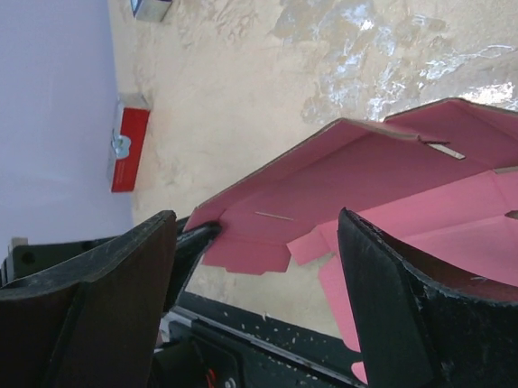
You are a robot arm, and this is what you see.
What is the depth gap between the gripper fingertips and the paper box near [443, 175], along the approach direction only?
Roughly 35mm ahead of the tips.

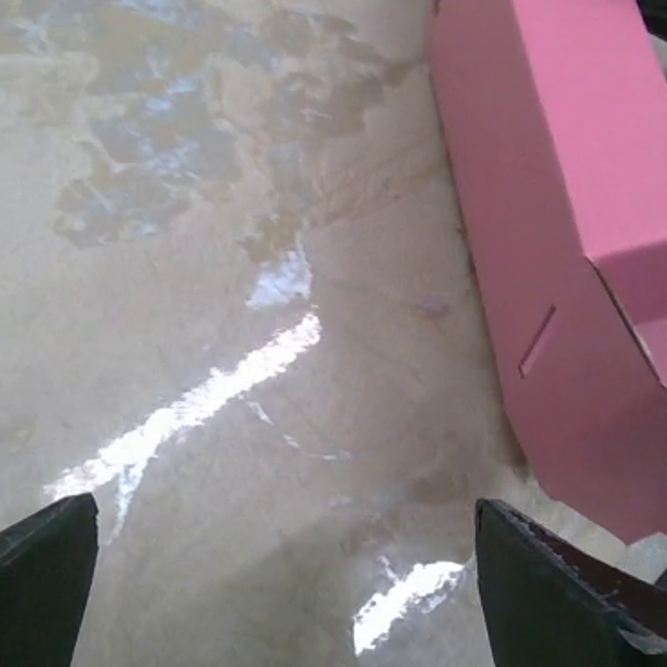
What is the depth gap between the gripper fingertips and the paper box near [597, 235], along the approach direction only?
Roughly 26mm ahead of the tips.

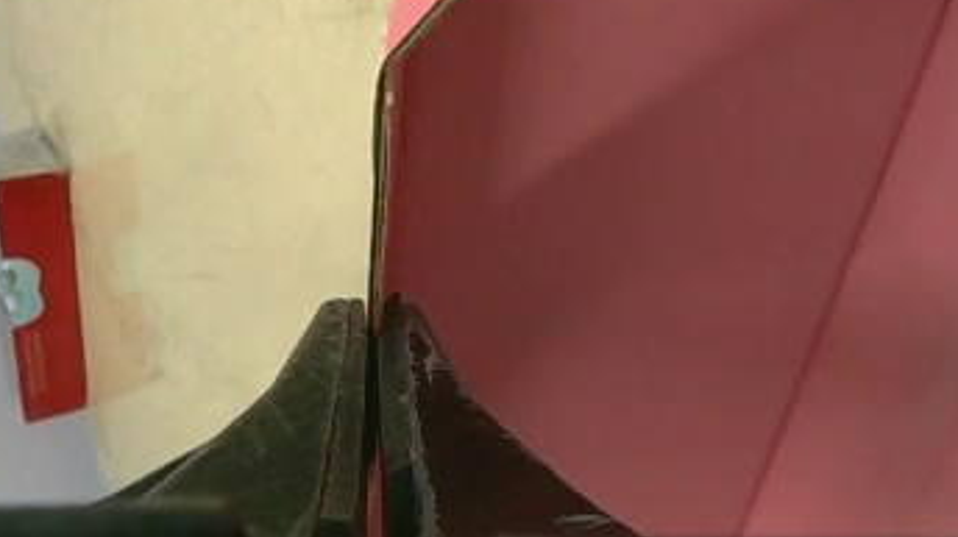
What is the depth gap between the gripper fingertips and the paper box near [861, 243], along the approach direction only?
Roughly 21mm ahead of the tips.

